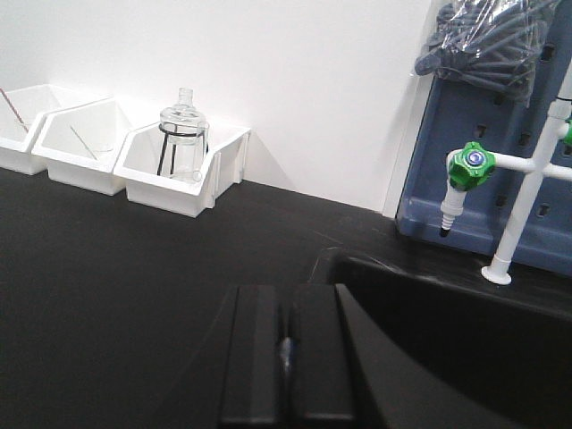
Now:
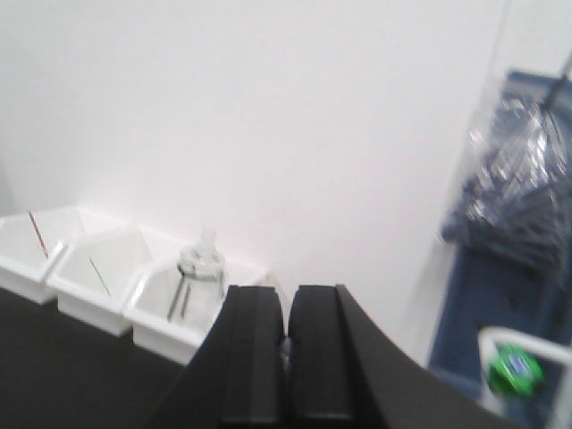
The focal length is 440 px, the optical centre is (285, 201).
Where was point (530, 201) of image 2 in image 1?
[501, 23]
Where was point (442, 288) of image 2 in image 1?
[416, 125]
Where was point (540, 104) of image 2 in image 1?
out of view
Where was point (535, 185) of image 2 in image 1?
[507, 5]
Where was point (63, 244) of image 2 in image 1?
[42, 116]
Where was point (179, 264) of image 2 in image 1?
[160, 125]
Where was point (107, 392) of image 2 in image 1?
[111, 238]
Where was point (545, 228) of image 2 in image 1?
[515, 50]
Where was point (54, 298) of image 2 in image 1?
[44, 167]
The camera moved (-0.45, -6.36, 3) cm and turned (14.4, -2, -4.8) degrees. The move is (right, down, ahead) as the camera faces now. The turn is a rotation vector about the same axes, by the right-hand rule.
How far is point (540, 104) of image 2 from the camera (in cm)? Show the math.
Same point in image 1: out of view, so can't triangulate
Depth by eye ≈ 66.0 cm
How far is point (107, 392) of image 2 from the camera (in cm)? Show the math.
Same point in image 1: (111, 238)
Lens distortion: small
Corrected for the turn = (111, 238) rotated by (-14.4, 2, 4.8) degrees = (113, 338)
Shift in y = 338 − 392 = -54 px
Pixels from centre = 338 − 201 = 137 px
Depth = (focal length × move down − pixels from centre × move ahead) ÷ shift = (440 × (-6.36) − 137 × 3) ÷ (-54) = (-2798.4 − 411) ÷ (-54) = -3209.4 ÷ (-54) = 59.4 cm
